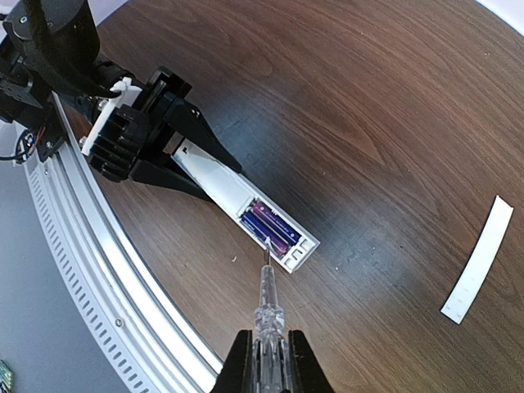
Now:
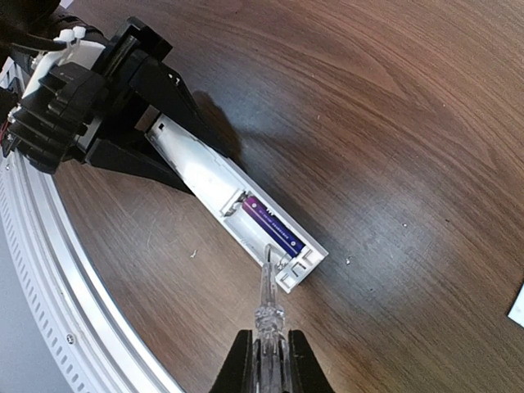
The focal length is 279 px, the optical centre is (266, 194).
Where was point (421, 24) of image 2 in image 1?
[403, 105]
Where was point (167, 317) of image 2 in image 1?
[211, 302]
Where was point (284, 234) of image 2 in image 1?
moved
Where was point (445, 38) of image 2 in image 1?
[419, 118]
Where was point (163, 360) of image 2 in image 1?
[204, 334]
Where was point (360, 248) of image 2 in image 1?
[345, 260]
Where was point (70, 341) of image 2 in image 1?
[118, 325]
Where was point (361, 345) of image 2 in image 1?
[343, 321]
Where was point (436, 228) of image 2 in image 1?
[393, 251]
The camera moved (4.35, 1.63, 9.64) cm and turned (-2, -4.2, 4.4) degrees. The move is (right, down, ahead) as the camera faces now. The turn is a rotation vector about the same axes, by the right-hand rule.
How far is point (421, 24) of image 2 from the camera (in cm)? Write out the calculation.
Match in image 1: (403, 105)
Lens distortion: too large to triangulate
Depth by eye ≈ 18.3 cm
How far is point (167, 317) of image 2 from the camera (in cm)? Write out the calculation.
Match in image 1: (211, 302)
Lens distortion: too large to triangulate
Depth by eye ≈ 18.2 cm
